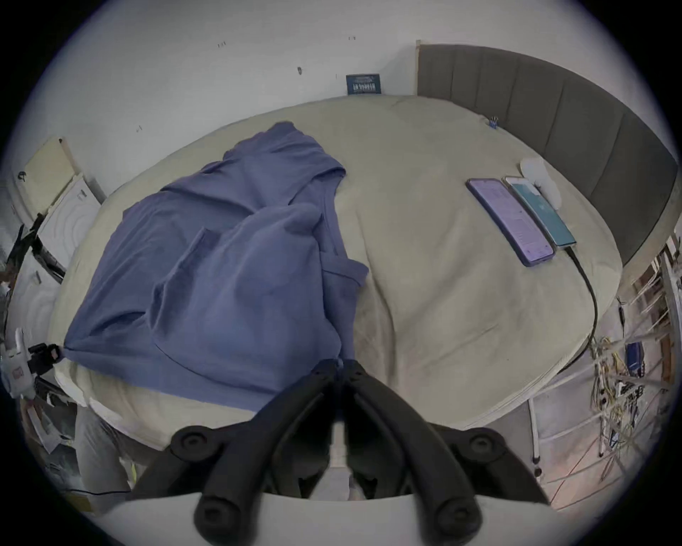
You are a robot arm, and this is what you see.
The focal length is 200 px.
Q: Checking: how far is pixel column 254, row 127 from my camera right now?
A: Roughly 542 millimetres from the viewpoint.
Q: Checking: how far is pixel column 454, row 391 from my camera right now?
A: Roughly 125 millimetres from the viewpoint.
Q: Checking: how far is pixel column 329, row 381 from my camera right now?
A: Roughly 83 millimetres from the viewpoint.
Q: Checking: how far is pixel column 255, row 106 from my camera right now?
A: Roughly 725 millimetres from the viewpoint.
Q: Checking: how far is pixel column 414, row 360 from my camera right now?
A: Roughly 142 millimetres from the viewpoint.
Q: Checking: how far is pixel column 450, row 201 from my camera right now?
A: Roughly 237 millimetres from the viewpoint.
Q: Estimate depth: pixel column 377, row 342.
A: Roughly 154 millimetres.
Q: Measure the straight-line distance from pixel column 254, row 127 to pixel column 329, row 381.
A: Approximately 779 millimetres.
